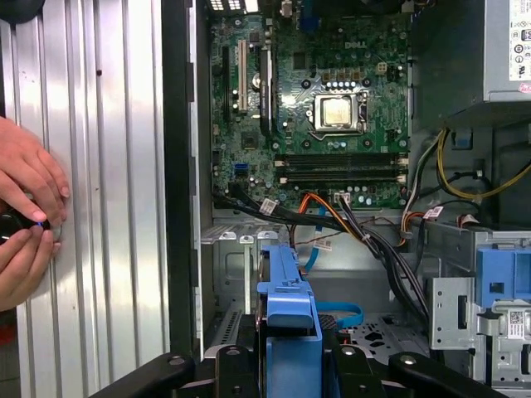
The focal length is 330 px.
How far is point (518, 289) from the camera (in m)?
0.261
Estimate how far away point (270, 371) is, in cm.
12.4
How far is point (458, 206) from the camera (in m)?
0.408
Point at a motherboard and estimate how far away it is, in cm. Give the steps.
Pixel: (310, 116)
Edges: (212, 111), (407, 111)
Size in pixels = 407 − 212 = 195 px
Actual size ≈ 24.7 cm
Distance = focal length × actual size / size in pixels = 330 × 24.7 / 195 = 41.8 cm
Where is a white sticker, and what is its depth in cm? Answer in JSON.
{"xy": [517, 329], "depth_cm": 26.9}
